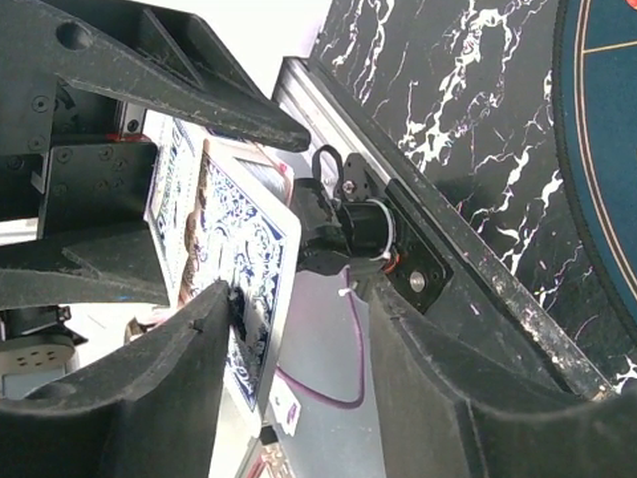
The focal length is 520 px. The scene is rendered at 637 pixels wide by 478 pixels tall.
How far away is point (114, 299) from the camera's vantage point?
0.20m

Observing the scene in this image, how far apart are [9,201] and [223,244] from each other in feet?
0.35

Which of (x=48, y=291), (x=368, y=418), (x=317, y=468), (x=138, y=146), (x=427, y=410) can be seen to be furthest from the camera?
(x=317, y=468)

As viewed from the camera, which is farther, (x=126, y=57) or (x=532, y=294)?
(x=532, y=294)

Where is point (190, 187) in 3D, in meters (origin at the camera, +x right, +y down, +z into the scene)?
(-0.042, -0.017, 0.170)

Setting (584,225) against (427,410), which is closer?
(427,410)

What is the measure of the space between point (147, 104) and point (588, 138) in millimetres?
313

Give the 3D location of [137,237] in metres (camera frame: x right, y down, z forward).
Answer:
(-0.078, -0.001, 0.221)

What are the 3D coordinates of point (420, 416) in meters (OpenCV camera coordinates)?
(0.015, 0.025, 0.076)

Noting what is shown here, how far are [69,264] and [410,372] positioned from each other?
0.15 meters

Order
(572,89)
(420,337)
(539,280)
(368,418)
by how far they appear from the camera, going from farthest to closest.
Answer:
(368,418), (539,280), (572,89), (420,337)

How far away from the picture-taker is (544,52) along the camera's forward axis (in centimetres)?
38.9

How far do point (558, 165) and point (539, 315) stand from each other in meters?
0.12

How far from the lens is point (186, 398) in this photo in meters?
0.09

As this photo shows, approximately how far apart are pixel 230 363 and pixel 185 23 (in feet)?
0.45

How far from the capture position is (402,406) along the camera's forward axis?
0.289ft

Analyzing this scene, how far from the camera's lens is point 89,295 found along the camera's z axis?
0.20m

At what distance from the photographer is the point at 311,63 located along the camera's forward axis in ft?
2.23

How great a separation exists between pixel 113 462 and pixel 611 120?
378 mm

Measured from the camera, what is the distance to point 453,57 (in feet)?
1.53

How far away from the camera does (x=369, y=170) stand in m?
0.58

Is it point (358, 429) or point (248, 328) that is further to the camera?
point (358, 429)

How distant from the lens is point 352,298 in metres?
0.63
